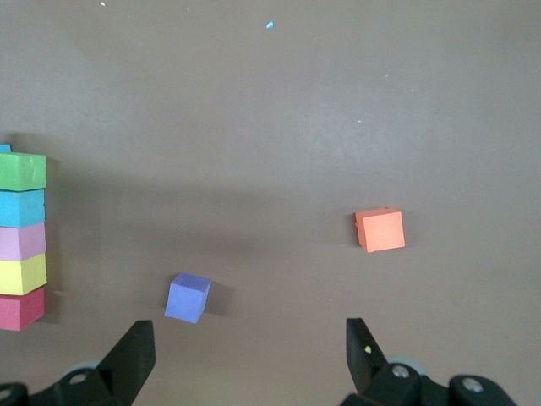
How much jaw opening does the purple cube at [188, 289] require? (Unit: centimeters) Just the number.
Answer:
6.6
